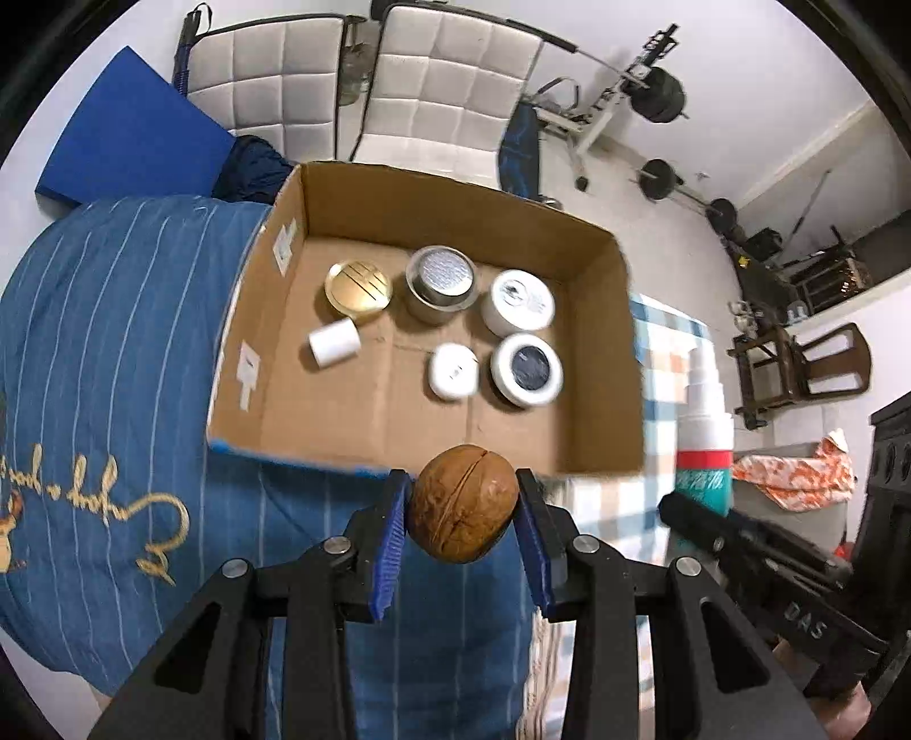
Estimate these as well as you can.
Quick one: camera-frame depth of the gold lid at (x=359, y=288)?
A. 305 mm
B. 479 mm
A
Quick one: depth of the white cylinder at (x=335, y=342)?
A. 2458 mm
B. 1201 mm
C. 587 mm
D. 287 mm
D
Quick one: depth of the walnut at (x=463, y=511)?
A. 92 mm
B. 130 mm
A
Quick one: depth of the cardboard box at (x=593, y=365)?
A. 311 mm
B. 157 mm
A
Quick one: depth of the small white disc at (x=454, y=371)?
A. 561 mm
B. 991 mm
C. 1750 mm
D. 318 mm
D
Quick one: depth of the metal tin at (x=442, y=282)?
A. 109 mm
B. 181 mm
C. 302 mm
C
